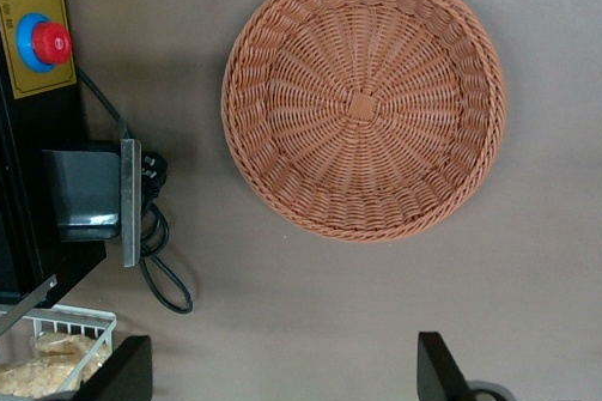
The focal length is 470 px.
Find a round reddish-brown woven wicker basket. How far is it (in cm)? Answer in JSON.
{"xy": [363, 103], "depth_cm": 52.0}
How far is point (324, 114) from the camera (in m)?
0.528
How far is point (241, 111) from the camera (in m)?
0.501
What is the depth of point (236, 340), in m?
0.654
